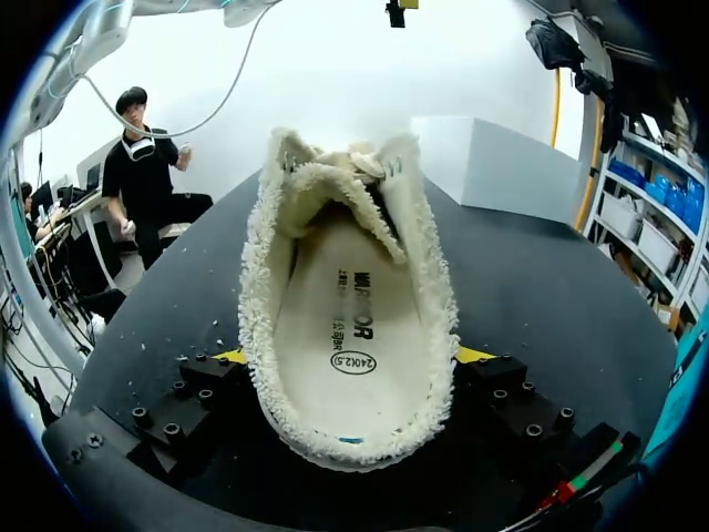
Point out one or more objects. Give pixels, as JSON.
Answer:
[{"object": "tongue", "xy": [332, 197]}]

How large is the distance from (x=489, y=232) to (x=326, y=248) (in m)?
0.222

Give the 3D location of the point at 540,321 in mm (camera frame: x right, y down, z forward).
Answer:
(141, 45, 135)

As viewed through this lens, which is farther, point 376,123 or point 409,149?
point 376,123

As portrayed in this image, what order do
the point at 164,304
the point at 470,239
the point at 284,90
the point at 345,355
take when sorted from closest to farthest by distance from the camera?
1. the point at 345,355
2. the point at 164,304
3. the point at 470,239
4. the point at 284,90

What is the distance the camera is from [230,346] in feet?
0.369

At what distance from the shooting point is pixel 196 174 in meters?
1.301

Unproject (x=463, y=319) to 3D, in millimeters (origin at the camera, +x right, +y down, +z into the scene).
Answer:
(71, 37, 141)

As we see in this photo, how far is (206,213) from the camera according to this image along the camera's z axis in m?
0.276

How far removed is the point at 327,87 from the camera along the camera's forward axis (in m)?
1.129

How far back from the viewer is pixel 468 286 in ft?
0.560

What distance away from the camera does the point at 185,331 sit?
0.115m

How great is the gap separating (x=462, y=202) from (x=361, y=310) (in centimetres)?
29.6

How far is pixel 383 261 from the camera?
138 mm

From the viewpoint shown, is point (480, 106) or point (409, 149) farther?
point (480, 106)

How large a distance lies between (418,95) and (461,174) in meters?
1.292

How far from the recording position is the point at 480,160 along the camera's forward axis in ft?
0.952

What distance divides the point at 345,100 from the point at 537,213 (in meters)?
1.319
